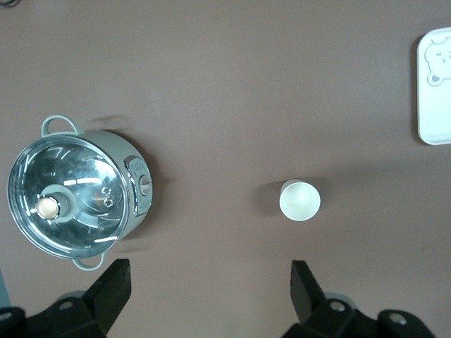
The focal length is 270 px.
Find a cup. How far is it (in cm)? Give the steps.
Pixel: (299, 201)
Endpoints: (280, 199), (320, 199)
Span in pixels = 320 - 280 = 40 px
True span: about 7.5 cm
Depth = focal length * true span / span in pixels = 270 * 7.5 / 40 = 50.6 cm
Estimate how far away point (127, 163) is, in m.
0.523
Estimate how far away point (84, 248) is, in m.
0.525
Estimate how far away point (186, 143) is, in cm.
60.9
